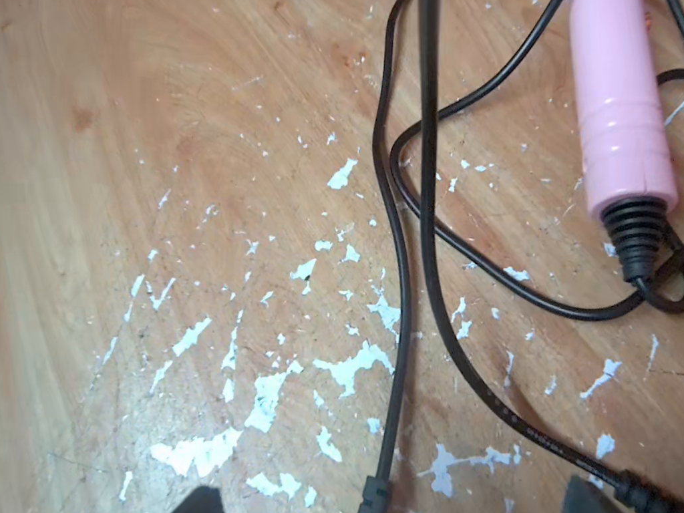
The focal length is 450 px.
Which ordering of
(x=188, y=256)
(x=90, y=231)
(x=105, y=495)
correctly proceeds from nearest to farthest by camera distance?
(x=105, y=495), (x=188, y=256), (x=90, y=231)

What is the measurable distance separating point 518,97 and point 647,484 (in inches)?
7.15

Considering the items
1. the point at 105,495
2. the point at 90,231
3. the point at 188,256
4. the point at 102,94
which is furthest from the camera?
the point at 102,94

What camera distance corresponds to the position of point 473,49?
259mm

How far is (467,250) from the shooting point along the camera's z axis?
203mm

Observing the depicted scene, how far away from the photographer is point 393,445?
6.69 inches

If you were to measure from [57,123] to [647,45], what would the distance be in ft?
1.11

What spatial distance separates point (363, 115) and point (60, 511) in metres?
0.22

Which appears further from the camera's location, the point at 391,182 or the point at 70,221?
the point at 70,221

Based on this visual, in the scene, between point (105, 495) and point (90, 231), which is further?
point (90, 231)

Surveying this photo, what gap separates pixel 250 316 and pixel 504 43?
0.20 metres

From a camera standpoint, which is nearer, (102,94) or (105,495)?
(105,495)

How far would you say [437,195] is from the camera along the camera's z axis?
0.22 m

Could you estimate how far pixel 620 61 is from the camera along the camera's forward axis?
0.18m

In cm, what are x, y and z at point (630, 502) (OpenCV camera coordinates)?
(10.2, 8.1, 14.8)

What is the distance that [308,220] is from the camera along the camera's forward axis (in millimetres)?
234

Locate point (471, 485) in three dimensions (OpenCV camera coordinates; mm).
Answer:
(50, 82, 168)

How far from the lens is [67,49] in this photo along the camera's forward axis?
1.105 ft

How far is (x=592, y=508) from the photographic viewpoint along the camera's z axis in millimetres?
79

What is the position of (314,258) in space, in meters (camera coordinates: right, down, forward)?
(-0.012, 0.001, 0.224)

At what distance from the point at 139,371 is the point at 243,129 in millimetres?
133

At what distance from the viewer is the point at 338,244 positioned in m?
0.23

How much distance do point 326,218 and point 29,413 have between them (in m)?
0.16
